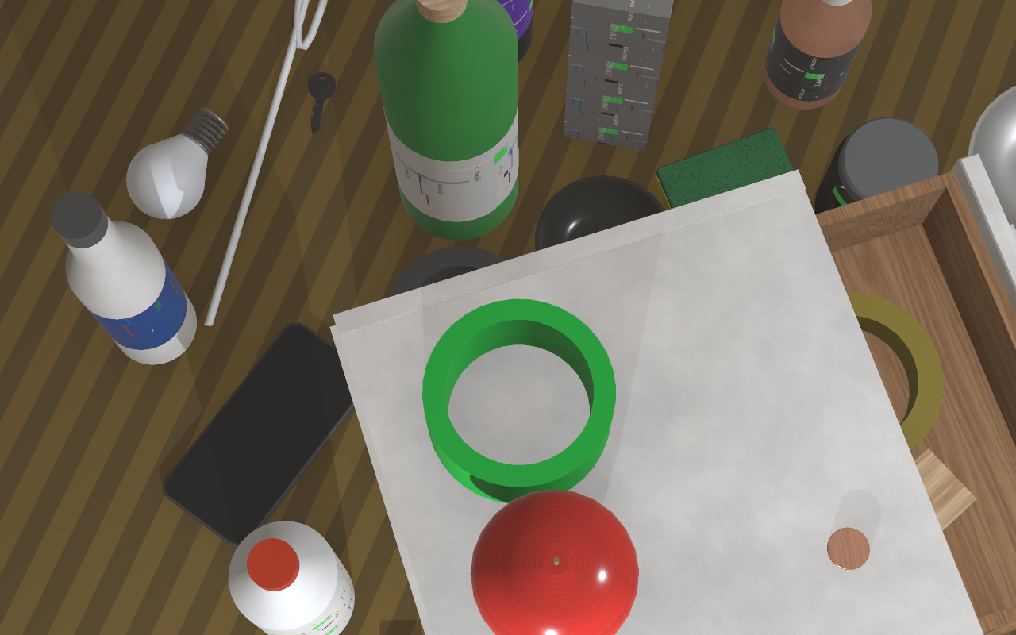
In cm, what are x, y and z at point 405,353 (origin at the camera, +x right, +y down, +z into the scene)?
(-5.6, 2.0, 93.1)

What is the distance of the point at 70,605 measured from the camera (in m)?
1.184

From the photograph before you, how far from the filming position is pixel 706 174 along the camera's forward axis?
123.5 centimetres

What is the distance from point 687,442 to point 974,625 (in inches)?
6.84

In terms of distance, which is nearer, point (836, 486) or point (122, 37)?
point (836, 486)

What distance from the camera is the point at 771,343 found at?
36.66 inches

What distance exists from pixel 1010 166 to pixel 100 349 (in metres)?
0.676

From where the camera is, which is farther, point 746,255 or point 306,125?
point 306,125

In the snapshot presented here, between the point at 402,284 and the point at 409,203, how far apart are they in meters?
0.059

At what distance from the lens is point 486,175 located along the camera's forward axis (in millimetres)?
1151

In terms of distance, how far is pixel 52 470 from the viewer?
3.973ft

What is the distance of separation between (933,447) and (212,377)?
512 millimetres

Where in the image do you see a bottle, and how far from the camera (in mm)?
(290,582), 1028 mm

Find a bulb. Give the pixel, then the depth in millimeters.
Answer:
(175,168), 1218 millimeters

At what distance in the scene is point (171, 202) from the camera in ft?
4.010

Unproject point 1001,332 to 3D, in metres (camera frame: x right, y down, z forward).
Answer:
(0.278, 0.008, 0.972)

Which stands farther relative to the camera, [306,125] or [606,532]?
[306,125]

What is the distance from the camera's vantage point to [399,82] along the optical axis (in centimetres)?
103.0

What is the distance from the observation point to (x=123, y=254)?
3.516 ft
